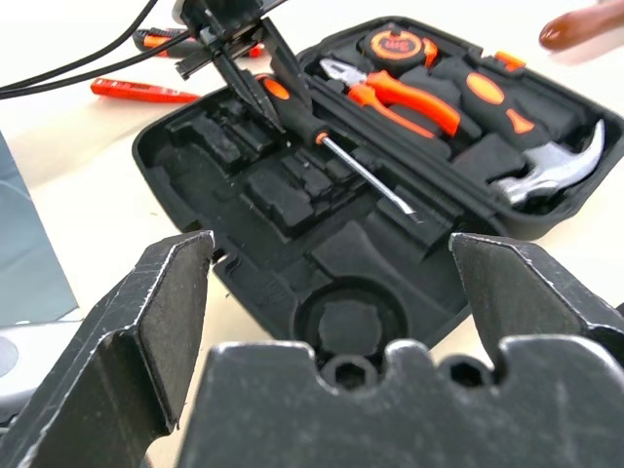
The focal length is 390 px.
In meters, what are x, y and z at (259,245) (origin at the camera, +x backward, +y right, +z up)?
(-0.248, -0.030, -0.008)

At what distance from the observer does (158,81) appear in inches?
15.07

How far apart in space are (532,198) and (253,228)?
0.597 feet

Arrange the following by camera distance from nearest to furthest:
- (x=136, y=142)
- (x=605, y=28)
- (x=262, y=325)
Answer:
(x=262, y=325) < (x=136, y=142) < (x=605, y=28)

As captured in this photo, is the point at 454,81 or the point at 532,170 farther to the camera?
the point at 454,81

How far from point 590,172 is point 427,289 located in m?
0.144

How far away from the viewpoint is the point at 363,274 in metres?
0.216

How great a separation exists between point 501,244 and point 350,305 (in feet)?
0.453

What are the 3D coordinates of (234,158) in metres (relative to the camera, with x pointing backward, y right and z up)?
(-0.280, -0.052, 0.054)

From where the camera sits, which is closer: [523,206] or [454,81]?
[523,206]

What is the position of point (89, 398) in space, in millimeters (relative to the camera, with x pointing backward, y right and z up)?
(-53, -30, -23)

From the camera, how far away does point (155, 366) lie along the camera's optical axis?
0.062m

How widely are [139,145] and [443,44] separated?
27.2cm

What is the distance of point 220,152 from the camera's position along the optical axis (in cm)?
28.2

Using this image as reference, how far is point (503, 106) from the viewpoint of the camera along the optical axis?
285 mm

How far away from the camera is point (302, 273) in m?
0.226

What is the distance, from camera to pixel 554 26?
1.152 feet

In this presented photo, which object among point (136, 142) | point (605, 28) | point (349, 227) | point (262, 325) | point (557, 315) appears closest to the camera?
point (557, 315)

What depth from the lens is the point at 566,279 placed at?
0.066m

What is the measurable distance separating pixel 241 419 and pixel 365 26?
0.391m

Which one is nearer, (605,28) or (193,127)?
(193,127)

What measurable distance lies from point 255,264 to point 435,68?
0.230 meters

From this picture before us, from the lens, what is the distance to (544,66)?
35.9 centimetres
